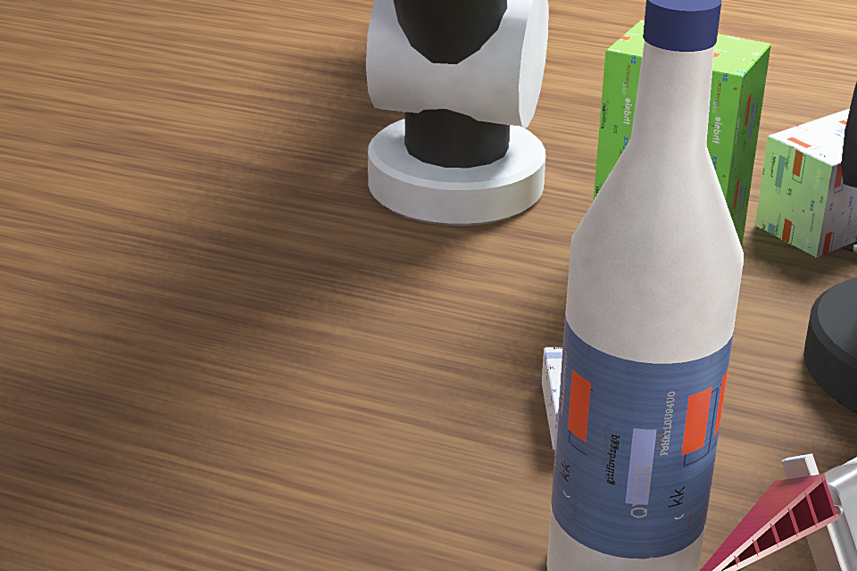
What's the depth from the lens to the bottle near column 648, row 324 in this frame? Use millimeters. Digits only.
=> 616
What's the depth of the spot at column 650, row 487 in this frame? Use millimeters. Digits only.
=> 660
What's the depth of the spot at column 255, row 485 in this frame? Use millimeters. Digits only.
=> 788
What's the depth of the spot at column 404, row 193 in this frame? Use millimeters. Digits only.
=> 1048
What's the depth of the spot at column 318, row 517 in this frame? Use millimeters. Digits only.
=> 766
